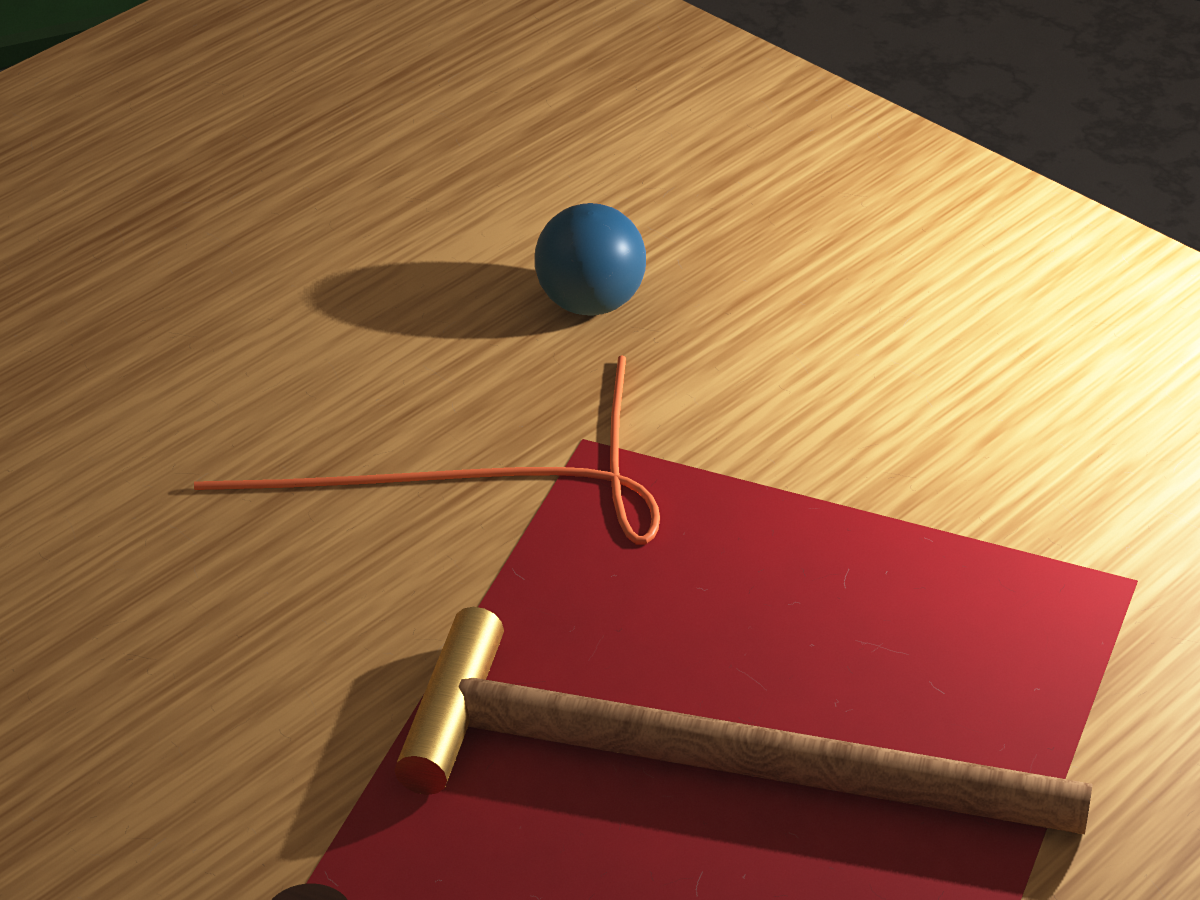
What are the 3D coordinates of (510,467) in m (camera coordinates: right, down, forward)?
(-0.050, 0.010, 1.614)

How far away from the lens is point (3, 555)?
156.2cm

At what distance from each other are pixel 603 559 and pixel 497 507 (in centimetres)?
7.3

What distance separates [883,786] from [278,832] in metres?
0.30

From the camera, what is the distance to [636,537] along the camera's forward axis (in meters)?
1.57

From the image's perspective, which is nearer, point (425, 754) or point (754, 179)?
point (425, 754)

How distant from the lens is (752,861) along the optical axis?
1.40m

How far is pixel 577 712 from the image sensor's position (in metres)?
1.44

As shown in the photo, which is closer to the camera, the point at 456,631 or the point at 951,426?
the point at 456,631

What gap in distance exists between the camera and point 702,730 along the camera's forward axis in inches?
56.23

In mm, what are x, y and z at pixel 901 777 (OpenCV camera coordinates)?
(147, 160, 1409)

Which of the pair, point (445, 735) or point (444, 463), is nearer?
point (445, 735)

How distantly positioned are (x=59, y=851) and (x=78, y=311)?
43.6 cm

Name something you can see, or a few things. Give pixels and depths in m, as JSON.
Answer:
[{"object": "hammer", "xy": [704, 743], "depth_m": 1.426}]

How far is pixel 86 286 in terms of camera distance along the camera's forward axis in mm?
1749

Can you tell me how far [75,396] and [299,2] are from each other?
17.62 inches

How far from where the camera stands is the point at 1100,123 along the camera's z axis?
302.2cm

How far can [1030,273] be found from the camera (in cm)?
176.7
